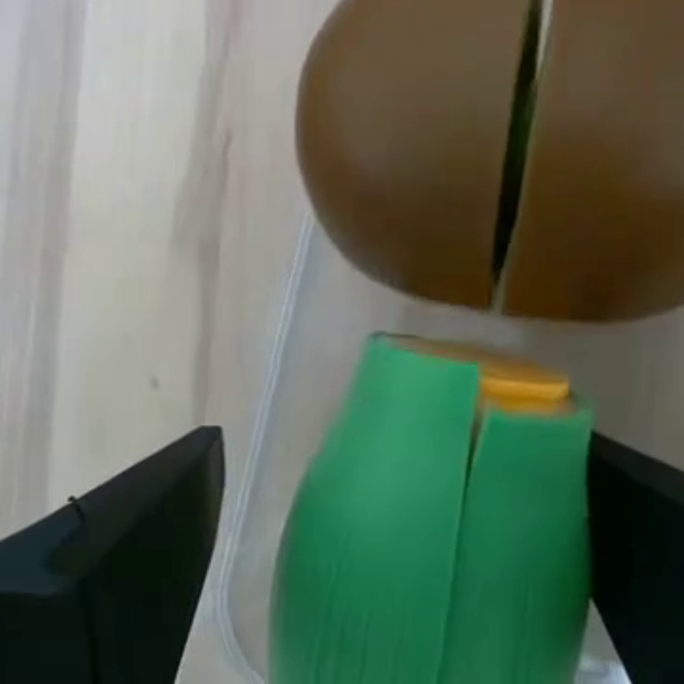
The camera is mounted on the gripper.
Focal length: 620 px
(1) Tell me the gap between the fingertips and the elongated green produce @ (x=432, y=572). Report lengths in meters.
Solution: 0.033 m
